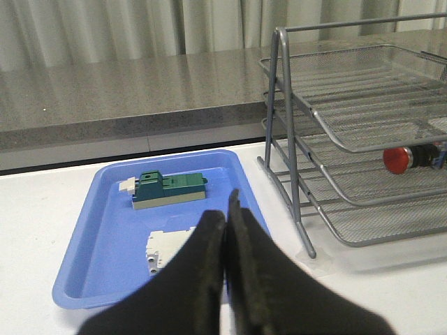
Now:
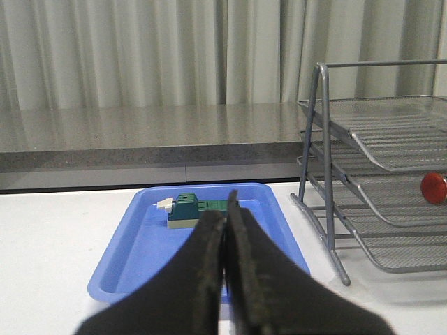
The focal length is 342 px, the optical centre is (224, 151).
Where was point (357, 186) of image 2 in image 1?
[321, 166]
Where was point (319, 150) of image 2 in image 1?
[282, 120]
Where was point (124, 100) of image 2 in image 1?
[74, 57]
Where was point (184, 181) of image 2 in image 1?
[148, 151]
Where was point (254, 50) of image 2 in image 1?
out of view
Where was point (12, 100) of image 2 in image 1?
out of view
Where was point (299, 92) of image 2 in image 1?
[263, 35]
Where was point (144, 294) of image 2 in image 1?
on the gripper
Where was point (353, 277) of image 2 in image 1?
[319, 247]
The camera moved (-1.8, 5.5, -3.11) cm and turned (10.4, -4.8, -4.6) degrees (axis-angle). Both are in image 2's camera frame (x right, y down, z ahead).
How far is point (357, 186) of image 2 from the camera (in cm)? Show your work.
Same point in image 1: (321, 166)
Lens distortion: small
Corrected for the turn = (321, 166) rotated by (-10.4, 4.8, 4.6) degrees = (352, 240)
Parallax in y = 240 - 186 = 54 px
Pixels from centre = 240 - 151 = 89 px
Depth = (focal length * move down - pixels from centre * move ahead) / parallax = (342 * 5.5 - 89 * (-3.11)) / 54 = (1881 - (-276.79)) / 54 = 2157.79 / 54 = 40.0 cm
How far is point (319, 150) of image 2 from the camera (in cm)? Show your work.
Same point in image 1: (282, 120)
Lens distortion: small
Corrected for the turn = (282, 120) rotated by (-10.4, 4.8, 4.6) degrees = (312, 188)
Parallax in y = 188 - 150 = 38 px
Pixels from centre = 188 - 151 = 37 px
Depth = (focal length * move down - pixels from centre * move ahead) / parallax = (342 * 5.5 - 37 * (-3.11)) / 38 = (1881 - (-115.07)) / 38 = 1996.07 / 38 = 52.5 cm
